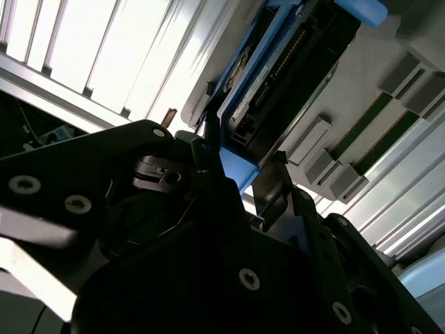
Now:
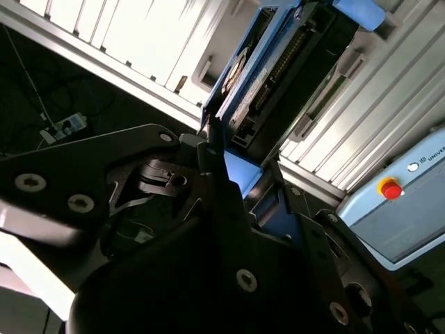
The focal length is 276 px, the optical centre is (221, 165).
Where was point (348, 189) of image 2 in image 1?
[396, 254]
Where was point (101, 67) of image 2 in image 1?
[47, 98]
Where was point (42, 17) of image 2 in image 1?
out of view
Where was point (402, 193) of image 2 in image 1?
out of view
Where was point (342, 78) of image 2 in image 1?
[410, 116]
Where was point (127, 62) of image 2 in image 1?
[86, 91]
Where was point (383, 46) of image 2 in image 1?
out of view
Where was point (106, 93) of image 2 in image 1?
hidden
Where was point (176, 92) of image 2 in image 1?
hidden
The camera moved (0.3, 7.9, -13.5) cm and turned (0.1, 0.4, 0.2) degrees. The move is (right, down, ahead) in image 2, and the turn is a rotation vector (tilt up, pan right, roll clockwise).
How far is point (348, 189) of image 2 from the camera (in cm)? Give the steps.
Same point in image 1: (396, 254)
Lens distortion: small
Corrected for the turn = (396, 254) rotated by (-0.1, -0.4, -0.2) degrees = (394, 254)
Shift in y = 254 - 189 = 65 px
Pixels from centre = 254 - 165 = 89 px
Depth = (focal length * move down - pixels from centre * move ahead) / shift = (276 * 7.9 - 89 * (-13.5)) / 65 = (2180.4 - (-1201.5)) / 65 = 3381.9 / 65 = 52.0 cm
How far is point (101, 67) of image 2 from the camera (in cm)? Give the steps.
Same point in image 1: (47, 98)
Lens distortion: small
Corrected for the turn = (47, 98) rotated by (-0.1, -0.4, -0.2) degrees = (44, 99)
Shift in x = 44 - 101 = -57 px
Pixels from centre = 44 - 221 = -177 px
Depth = (focal length * move right - pixels from centre * move ahead) / shift = (276 * 0.3 - (-177) * (-13.5)) / (-57) = (82.8 - 2389.5) / (-57) = -2306.7 / (-57) = 40.5 cm
